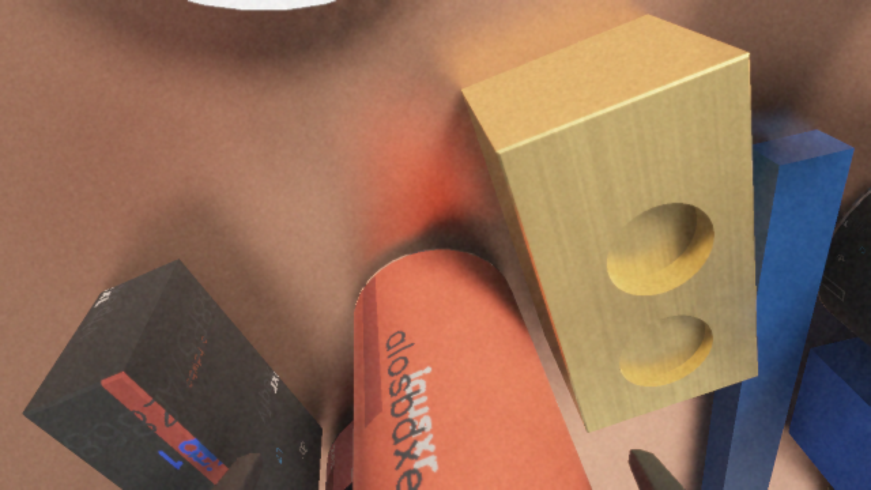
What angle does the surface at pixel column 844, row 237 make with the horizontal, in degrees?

90

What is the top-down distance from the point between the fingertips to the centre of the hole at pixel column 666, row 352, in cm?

6.5

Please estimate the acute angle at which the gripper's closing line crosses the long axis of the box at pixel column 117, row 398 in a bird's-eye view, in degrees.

69

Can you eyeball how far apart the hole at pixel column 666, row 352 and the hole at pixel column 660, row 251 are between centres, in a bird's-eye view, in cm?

3.4

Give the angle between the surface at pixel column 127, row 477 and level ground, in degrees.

0

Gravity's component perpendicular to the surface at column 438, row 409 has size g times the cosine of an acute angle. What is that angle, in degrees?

90

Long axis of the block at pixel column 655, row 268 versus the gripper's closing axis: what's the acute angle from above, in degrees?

71

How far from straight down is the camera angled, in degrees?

33

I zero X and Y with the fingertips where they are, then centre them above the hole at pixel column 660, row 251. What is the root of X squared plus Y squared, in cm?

6.0

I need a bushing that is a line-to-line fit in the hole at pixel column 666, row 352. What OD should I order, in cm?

2.6

